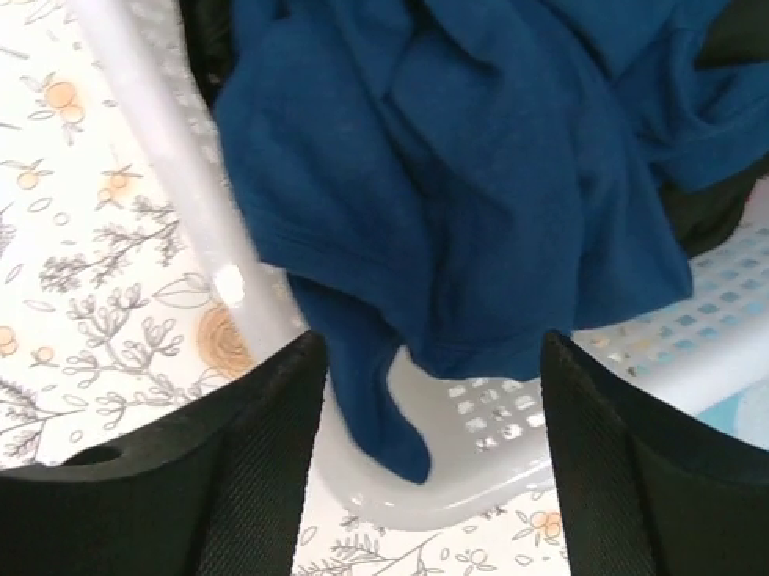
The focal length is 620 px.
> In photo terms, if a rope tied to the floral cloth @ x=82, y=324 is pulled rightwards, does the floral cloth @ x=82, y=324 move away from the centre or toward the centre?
Toward the centre.
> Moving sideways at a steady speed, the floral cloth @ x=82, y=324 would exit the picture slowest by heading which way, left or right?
Right.
